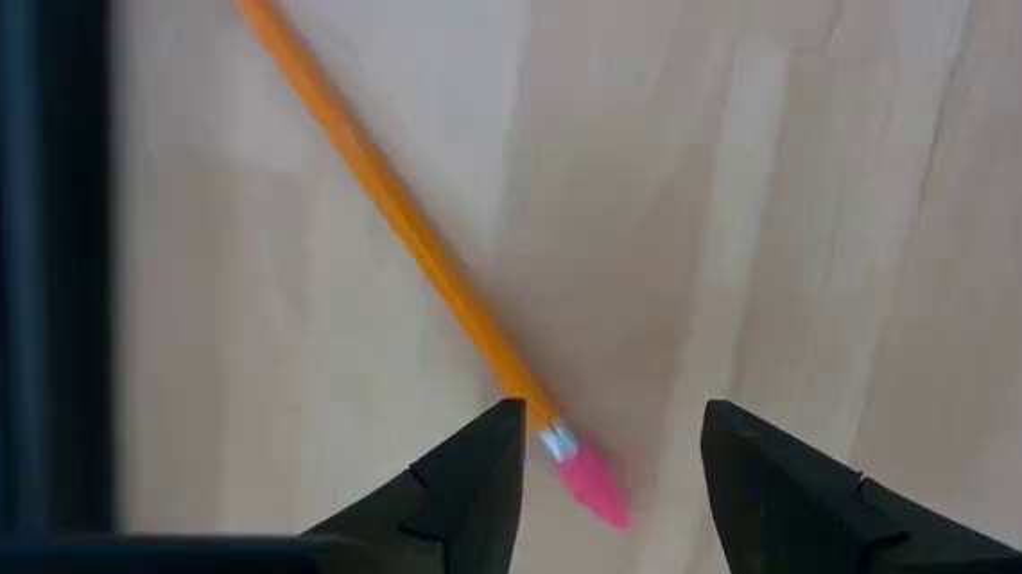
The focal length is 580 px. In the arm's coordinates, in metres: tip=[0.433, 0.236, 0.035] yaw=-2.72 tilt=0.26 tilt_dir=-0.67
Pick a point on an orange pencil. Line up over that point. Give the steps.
Orange pencil: at (581, 467)
Where the gripper would land: (623, 389)
Offset right in the image ≈ -0.010 m
Offset up in the image ≈ -0.020 m
Image right, in the arm's axes = (cos(yaw), sin(yaw)) = (cos(-2.72), sin(-2.72)) = (-0.912, -0.409)
Image up, in the arm's axes = (-sin(yaw), cos(yaw)) = (0.409, -0.912)
Move = offset right * image right + offset up * image up = -0.010 * (-0.912, -0.409) + (-0.020) * (0.409, -0.912) = (0.001, 0.022) m
Target = tip + move = (0.433, 0.236) + (0.001, 0.022) = (0.434, 0.258) m
Length of the move = sqrt(0.001^2 + 0.022^2) = 0.022 m
Lined up already (within 0.02 m)? 0.022 >= 0.02, so no
